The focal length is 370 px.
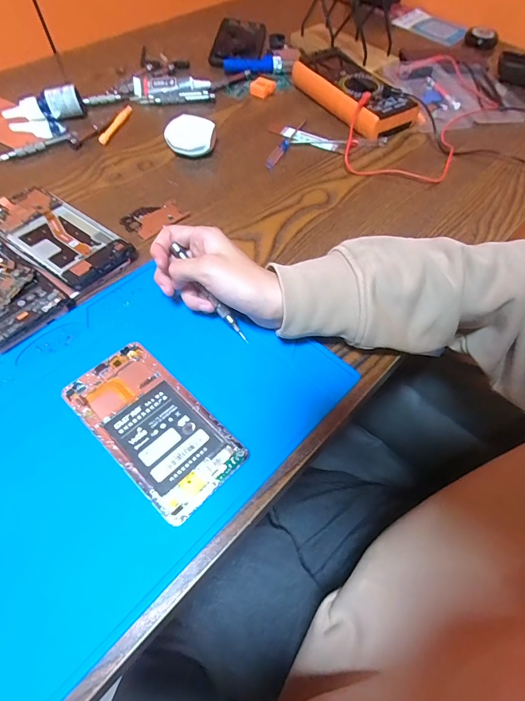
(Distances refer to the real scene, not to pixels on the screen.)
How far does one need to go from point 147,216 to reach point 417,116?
0.390 m

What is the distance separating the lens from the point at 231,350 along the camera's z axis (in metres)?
0.326

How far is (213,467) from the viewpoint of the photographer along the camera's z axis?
0.862 ft

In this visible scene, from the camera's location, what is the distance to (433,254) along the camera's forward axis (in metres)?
0.311

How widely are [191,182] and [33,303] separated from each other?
22.9 cm

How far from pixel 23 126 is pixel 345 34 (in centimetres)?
50.8

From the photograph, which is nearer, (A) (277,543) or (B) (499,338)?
(B) (499,338)

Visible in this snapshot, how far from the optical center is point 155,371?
0.306m

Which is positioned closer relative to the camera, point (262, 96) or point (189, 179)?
point (189, 179)

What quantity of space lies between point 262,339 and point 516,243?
0.247 meters

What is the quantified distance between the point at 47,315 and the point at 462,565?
16.02 inches

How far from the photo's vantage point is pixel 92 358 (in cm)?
31.9

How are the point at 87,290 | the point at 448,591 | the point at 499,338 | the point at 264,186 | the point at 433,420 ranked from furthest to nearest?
the point at 433,420, the point at 264,186, the point at 87,290, the point at 499,338, the point at 448,591

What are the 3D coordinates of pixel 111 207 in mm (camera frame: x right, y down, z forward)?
(-163, -154, 429)

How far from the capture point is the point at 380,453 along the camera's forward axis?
1.898 ft

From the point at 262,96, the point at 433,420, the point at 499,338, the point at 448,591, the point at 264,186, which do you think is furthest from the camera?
the point at 262,96

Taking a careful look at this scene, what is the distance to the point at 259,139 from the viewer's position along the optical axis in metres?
0.509

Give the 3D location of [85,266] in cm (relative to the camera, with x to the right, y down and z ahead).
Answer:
(-16.0, -7.4, 35.6)

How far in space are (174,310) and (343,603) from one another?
1.049ft

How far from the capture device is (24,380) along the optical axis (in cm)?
31.0

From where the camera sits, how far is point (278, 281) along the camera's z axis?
28.9 cm

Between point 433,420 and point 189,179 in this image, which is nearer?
point 189,179

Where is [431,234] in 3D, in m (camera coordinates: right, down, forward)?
(0.189, -0.127, 0.407)
